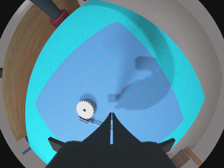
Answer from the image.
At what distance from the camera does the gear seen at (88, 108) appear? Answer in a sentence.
The range from the camera to the gear seen at (88, 108) is 16.4 centimeters.

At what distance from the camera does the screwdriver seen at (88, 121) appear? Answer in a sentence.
The range from the camera to the screwdriver seen at (88, 121) is 16.7 centimeters.

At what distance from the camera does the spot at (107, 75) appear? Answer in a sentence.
The range from the camera to the spot at (107, 75) is 17.4 centimeters.

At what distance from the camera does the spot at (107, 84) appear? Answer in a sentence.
The range from the camera to the spot at (107, 84) is 17.5 centimeters.

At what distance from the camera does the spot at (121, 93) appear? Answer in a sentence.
The range from the camera to the spot at (121, 93) is 17.4 centimeters.

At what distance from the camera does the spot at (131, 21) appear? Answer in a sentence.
The range from the camera to the spot at (131, 21) is 16.5 centimeters.

